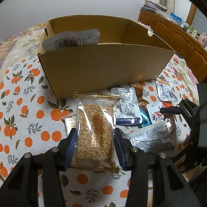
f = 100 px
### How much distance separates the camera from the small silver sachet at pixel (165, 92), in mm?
256 millimetres

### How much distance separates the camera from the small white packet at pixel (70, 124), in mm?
167 millimetres

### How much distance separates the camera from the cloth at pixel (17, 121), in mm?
156 millimetres

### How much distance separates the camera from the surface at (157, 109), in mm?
216 millimetres

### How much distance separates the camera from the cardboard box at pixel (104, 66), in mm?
161 millimetres

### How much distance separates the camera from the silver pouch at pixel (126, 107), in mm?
201 millimetres

